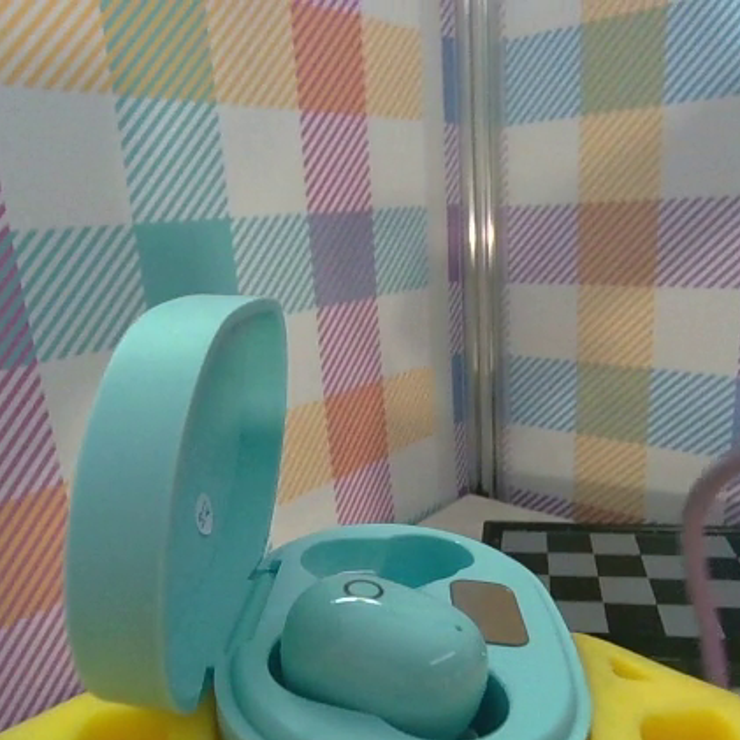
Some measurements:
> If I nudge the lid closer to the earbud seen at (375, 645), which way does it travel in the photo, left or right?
Right.
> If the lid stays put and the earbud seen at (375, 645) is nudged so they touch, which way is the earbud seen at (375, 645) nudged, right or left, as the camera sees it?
Left.
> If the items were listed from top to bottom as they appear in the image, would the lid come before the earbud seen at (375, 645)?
Yes.
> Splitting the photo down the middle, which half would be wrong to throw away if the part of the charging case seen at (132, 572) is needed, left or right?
Left.
